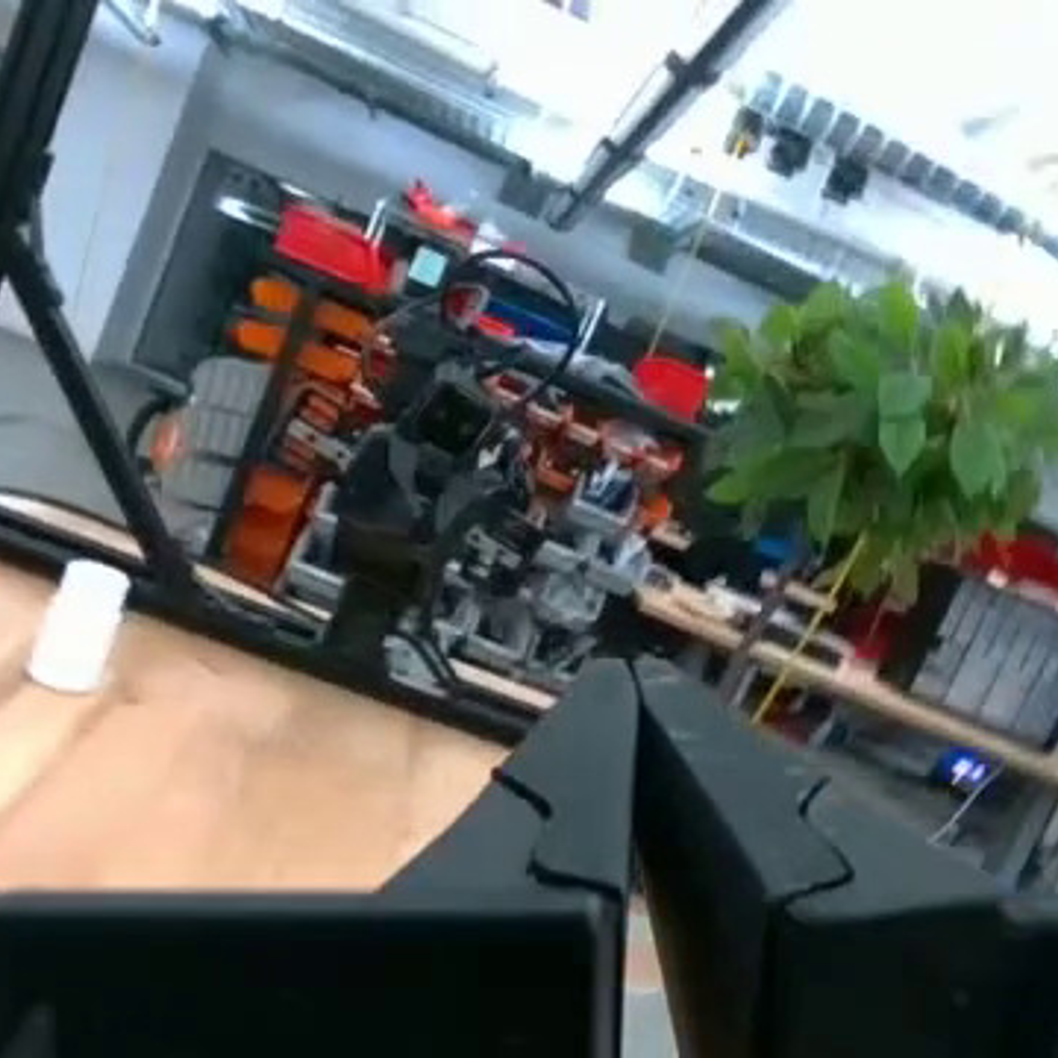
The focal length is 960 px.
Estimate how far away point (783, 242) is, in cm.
399.4
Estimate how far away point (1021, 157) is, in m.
3.627
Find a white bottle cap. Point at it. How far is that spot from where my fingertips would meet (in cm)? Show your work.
Where the fingertips would meet: at (619, 695), depth ~ 10.9 cm
White bottle cap: at (72, 648), depth ~ 55.6 cm
Forward = object depth - fingertip depth = 55.6 - 10.9 = 44.7 cm
Right of the fingertips ~ -27.7 cm
Down from the fingertips ~ 4.9 cm
Straight-line distance = sqrt(forward**2 + right**2 + down**2) = sqrt(44.7**2 + (-27.7)**2 + 4.9**2) = 52.8 cm
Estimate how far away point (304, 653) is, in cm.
74.8
